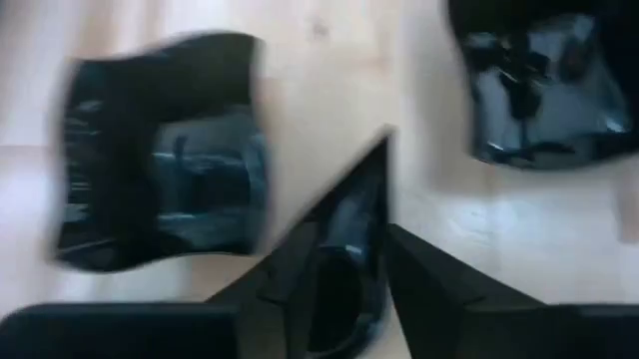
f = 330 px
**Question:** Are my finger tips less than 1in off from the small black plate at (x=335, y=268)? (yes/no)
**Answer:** yes

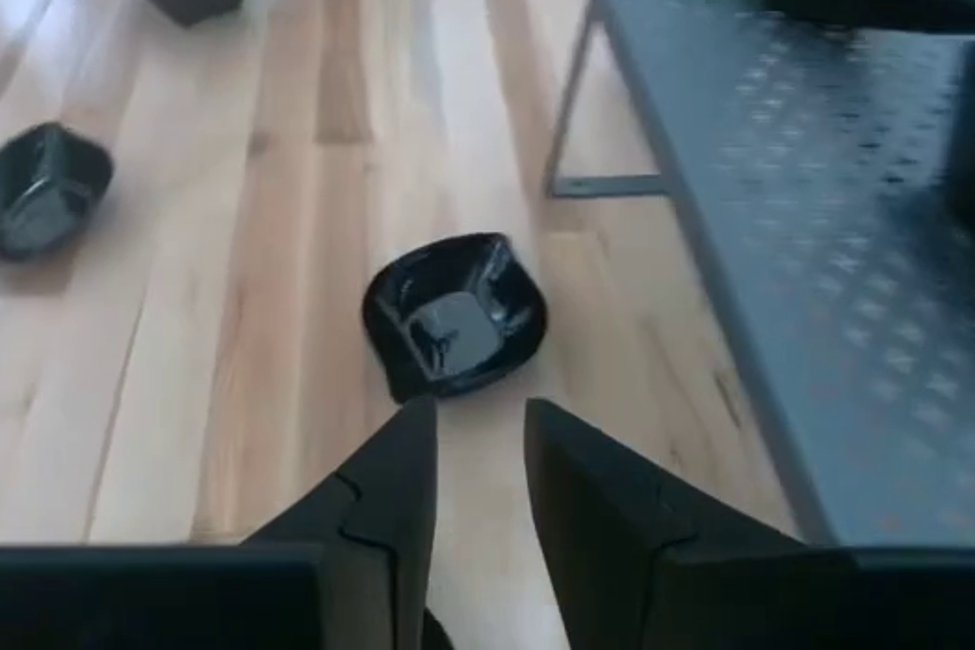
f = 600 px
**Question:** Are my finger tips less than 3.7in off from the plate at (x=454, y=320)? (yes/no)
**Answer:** no

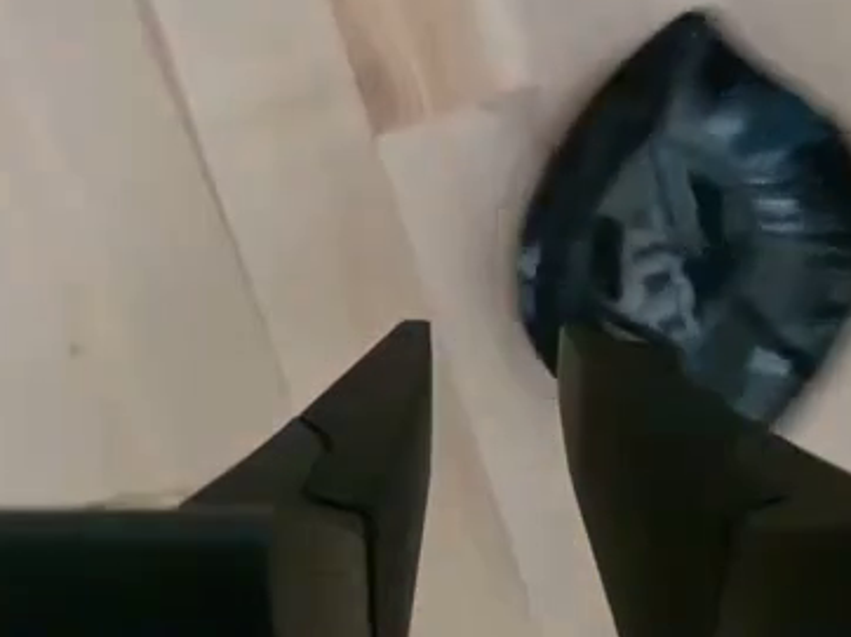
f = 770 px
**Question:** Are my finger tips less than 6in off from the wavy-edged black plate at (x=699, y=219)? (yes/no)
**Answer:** yes

